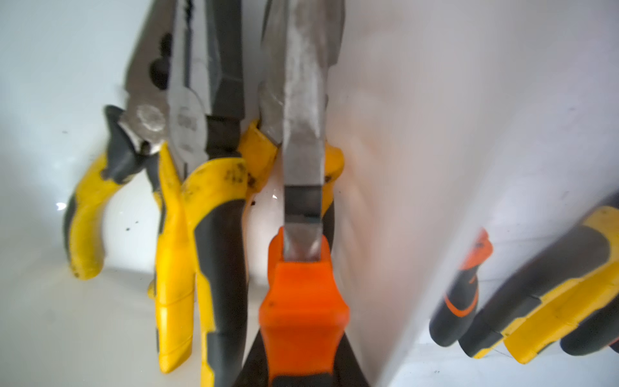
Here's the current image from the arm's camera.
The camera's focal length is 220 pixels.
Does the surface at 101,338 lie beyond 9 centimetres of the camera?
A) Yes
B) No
A
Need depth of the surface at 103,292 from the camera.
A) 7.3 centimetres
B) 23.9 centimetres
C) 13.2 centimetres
C
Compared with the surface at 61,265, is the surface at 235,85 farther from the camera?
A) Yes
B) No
B
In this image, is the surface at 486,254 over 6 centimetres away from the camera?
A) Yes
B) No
A
